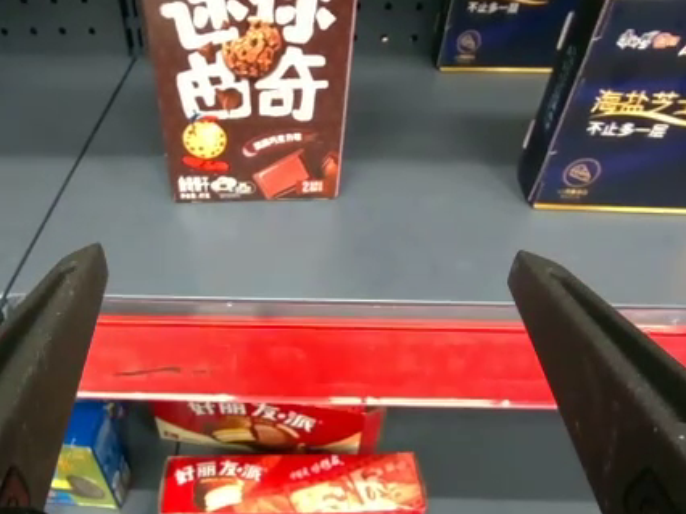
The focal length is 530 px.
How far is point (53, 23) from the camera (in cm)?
42.5
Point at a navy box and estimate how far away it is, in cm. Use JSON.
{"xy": [661, 129], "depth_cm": 25.0}
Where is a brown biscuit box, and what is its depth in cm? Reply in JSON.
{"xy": [250, 45], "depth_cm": 23.2}
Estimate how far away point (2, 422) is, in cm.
7.5
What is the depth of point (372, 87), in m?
0.40
